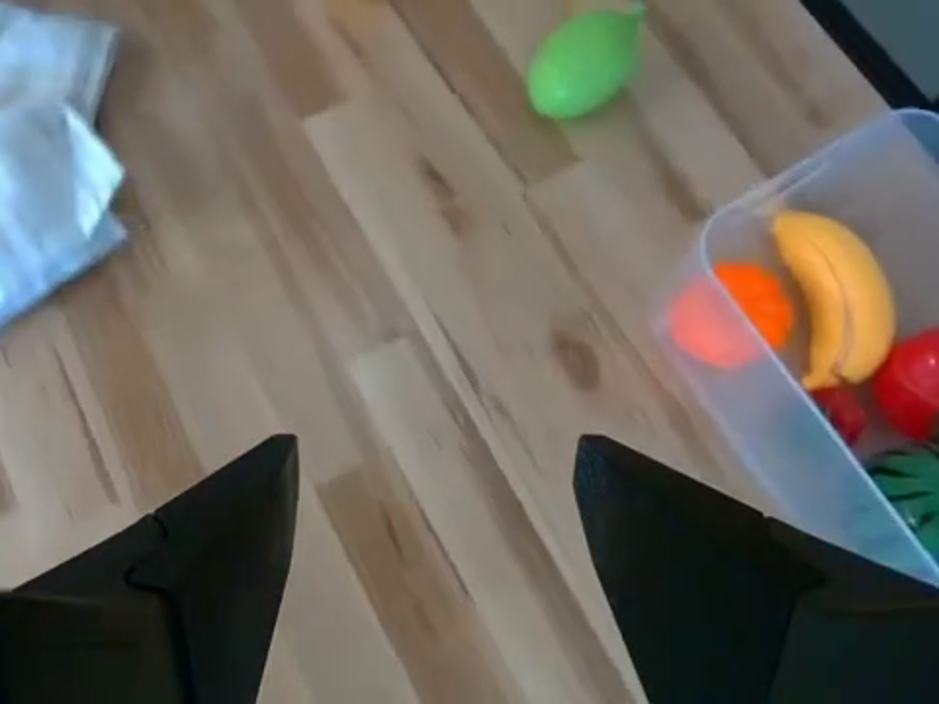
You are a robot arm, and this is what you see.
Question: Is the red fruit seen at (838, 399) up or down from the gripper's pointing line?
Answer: down

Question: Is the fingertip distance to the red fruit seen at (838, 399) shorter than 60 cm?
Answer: yes

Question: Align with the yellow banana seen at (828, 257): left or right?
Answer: right

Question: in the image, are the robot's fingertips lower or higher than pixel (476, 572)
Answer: higher

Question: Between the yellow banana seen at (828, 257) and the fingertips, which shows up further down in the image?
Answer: the fingertips

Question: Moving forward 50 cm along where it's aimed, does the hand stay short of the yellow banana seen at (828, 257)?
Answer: no

